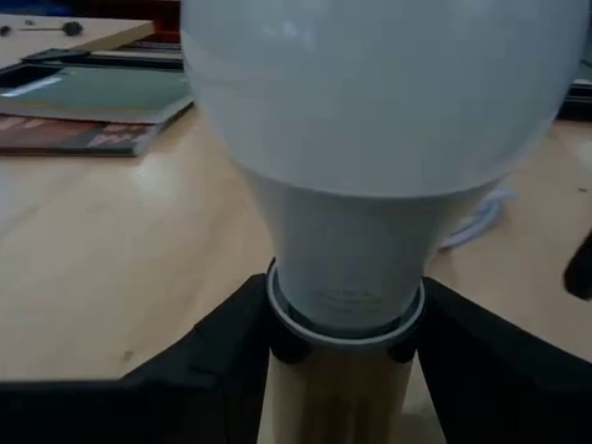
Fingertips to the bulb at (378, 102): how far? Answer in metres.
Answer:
The fingertips are 0.067 m from the bulb at (378, 102).
